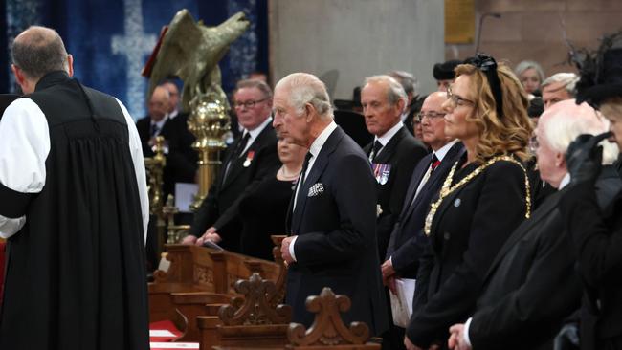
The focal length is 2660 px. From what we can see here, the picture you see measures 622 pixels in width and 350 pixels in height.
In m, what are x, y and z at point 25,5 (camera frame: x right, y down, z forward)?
(-2.87, -1.71, 26.78)

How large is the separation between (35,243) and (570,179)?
3.29 m

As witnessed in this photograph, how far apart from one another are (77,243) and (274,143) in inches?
228

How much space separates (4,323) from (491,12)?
69.3ft

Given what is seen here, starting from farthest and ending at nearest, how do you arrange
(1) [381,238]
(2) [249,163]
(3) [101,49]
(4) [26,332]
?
1. (3) [101,49]
2. (2) [249,163]
3. (1) [381,238]
4. (4) [26,332]

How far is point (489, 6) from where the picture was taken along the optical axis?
31391mm

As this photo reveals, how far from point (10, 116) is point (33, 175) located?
0.29 meters

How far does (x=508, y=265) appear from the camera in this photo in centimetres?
841

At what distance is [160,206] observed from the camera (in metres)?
19.7

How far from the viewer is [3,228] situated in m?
10.5

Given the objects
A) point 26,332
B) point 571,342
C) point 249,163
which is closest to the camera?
point 571,342

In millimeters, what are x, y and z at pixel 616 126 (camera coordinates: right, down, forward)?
(905, -143, 7879)

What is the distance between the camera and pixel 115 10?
27.4 metres

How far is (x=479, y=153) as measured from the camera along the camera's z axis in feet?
31.4

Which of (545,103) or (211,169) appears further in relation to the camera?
(211,169)

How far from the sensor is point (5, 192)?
1031cm

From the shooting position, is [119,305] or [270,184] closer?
[119,305]

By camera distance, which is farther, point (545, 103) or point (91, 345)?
point (545, 103)

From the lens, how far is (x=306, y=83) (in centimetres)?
1130

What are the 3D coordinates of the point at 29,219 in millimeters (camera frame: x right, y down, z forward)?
(-1130, 178, 10672)

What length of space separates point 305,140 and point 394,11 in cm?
783

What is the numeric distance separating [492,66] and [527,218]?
111 centimetres

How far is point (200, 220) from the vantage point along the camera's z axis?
17.4m
